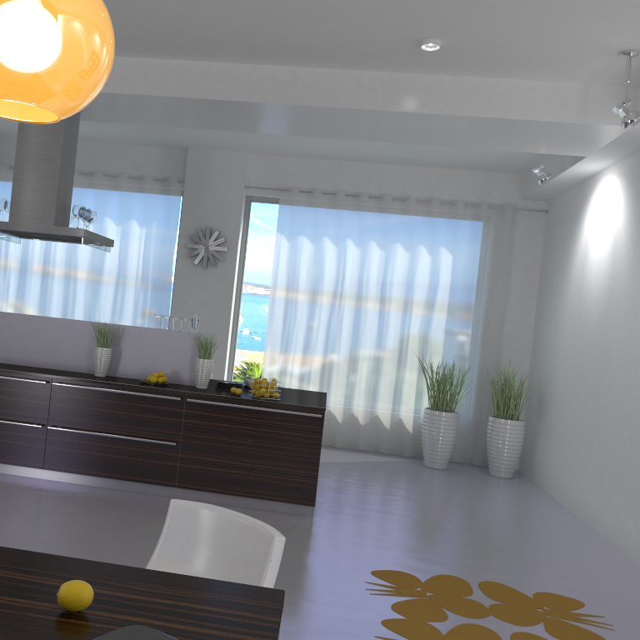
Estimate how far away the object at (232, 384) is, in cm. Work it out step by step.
Edges: (216, 384), (244, 384)
Actual span: about 23.9 cm
Span in pixels = 244 - 216 = 28 px
Focal length: about 740 px
Depth = focal length * actual span / span in pixels = 740 * 23.9 / 28 = 631.6 cm
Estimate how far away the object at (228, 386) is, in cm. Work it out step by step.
Edges: (216, 385), (244, 385)
Actual span: about 24.2 cm
Span in pixels = 244 - 216 = 28 px
Depth = focal length * actual span / span in pixels = 740 * 24.2 / 28 = 639.6 cm
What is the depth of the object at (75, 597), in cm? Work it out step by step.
Edges: (56, 595), (93, 595)
Actual span: about 8.5 cm
Span in pixels = 93 - 56 = 37 px
Depth = focal length * actual span / span in pixels = 740 * 8.5 / 37 = 170.0 cm
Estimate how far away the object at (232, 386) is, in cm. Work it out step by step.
Edges: (216, 385), (244, 386)
Actual span: about 24.2 cm
Span in pixels = sqrt((244 - 216)^2 + (386 - 385)^2) = 28 px
Depth = focal length * actual span / span in pixels = 740 * 24.2 / 28 = 639.6 cm
